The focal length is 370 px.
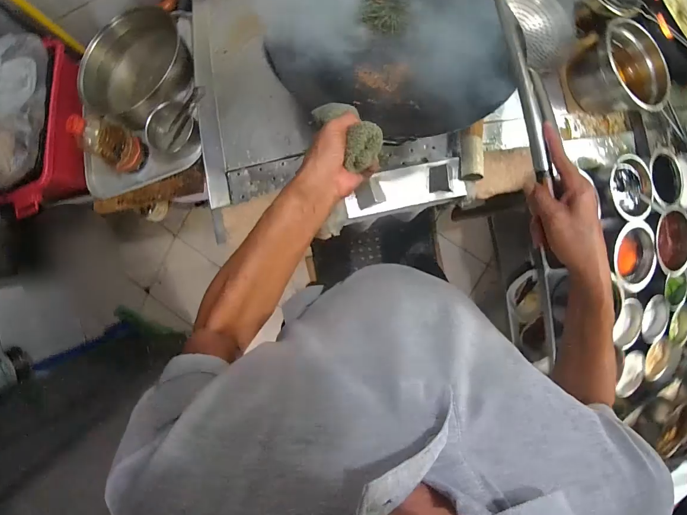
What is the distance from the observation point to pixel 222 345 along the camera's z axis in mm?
399

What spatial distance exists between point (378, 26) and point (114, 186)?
2.210ft

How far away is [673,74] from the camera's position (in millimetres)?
715

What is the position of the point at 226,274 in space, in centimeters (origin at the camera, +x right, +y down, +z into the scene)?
(-14.0, 2.2, 42.0)

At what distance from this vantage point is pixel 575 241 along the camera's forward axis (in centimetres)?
31.0

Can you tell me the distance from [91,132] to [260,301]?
49.9cm

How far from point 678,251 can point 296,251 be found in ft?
3.102

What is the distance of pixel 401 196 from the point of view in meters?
0.710

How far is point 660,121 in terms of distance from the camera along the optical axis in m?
0.700

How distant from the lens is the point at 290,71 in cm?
52.9

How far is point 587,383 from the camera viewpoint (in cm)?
34.6

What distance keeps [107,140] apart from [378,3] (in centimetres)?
58.4

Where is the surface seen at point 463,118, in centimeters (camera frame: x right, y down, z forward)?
(17.4, -20.1, 48.2)

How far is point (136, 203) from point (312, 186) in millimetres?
575

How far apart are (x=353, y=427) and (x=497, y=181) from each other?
0.642 m

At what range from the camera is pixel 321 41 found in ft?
1.741

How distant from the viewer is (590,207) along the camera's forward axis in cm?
30.8

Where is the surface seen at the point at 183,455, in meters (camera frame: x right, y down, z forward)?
(-0.104, 0.129, 0.192)
